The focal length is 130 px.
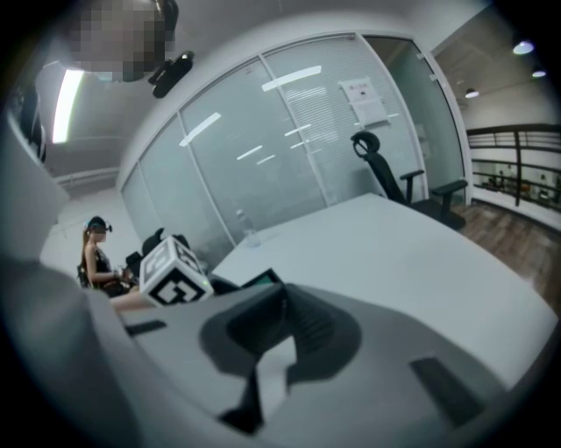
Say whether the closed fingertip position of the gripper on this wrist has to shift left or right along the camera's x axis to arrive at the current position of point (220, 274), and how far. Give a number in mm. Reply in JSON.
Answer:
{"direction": "left", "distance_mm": 309}

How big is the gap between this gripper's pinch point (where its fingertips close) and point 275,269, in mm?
387

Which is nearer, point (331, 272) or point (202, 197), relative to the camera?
point (331, 272)

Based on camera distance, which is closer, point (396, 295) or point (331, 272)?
point (396, 295)

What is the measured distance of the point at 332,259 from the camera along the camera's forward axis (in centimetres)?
38.8

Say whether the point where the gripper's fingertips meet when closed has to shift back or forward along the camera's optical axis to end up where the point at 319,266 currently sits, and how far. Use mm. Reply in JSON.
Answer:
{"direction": "forward", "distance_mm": 279}

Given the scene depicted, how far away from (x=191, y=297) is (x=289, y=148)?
46.25 inches

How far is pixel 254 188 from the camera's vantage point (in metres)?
1.203

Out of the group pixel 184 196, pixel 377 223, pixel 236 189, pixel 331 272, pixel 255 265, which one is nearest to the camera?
pixel 331 272

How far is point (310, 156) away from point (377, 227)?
84.5 centimetres

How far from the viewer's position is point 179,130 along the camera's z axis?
3.636ft

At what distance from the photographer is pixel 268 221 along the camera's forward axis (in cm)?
128.5

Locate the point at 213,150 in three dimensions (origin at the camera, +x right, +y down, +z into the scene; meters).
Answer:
(-0.713, -0.687, 1.142)

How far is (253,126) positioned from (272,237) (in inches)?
39.38

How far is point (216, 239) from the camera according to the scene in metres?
1.448

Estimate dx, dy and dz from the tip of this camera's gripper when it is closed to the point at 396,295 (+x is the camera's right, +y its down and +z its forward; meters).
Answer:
(0.227, 0.097, 0.084)

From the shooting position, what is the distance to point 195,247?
5.084 ft

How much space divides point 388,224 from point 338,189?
750mm

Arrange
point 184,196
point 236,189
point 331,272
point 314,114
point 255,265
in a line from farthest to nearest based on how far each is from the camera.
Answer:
point 184,196 → point 236,189 → point 314,114 → point 255,265 → point 331,272

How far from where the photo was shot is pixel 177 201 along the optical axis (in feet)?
4.532

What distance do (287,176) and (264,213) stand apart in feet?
1.371

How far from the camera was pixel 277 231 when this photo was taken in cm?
86.1

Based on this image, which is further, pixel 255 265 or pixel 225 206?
pixel 225 206

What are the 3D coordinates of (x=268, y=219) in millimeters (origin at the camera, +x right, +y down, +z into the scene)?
(-155, -1, 1276)

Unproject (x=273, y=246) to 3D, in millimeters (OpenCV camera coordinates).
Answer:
(-54, 138, 662)

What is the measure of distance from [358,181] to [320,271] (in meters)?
1.006

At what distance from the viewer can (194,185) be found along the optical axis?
1.280 metres
